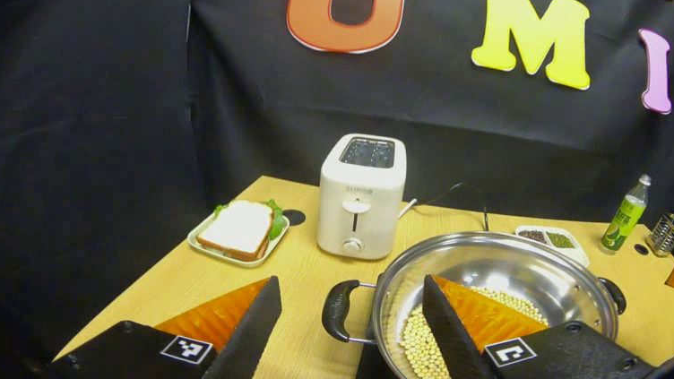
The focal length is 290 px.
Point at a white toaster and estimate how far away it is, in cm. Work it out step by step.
Position in the image: (366, 162)
Opposite edges: (320, 191), (402, 201)
Size in the image = √((402 - 320)² + (201 - 191)²) = 83 px
Real size ≈ 11.4 cm
Depth = focal length × real size / size in the image = 290 × 11.4 / 83 = 39.8 cm
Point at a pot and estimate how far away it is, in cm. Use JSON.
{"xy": [493, 261], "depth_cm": 32.8}
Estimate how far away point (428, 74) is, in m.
0.62
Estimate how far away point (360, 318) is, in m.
0.30
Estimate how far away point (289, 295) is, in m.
0.34
